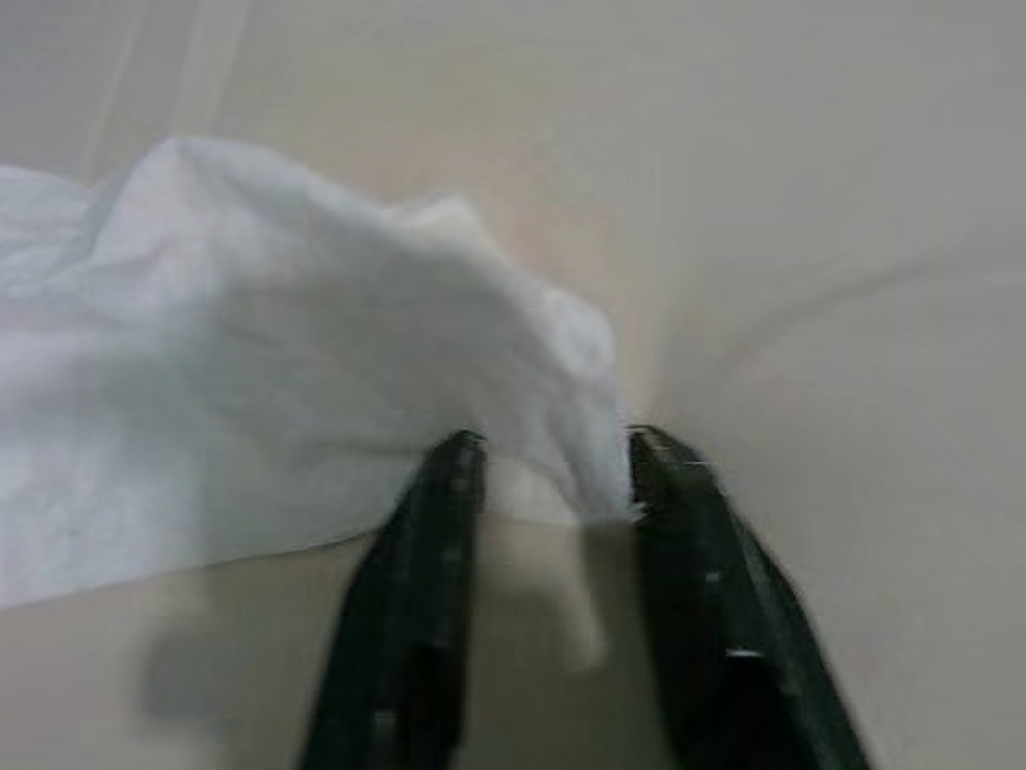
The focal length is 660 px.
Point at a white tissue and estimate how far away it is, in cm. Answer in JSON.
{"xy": [241, 432], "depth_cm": 10.8}
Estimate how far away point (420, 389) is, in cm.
10.3
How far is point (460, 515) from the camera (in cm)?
8.1
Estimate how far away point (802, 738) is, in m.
0.07
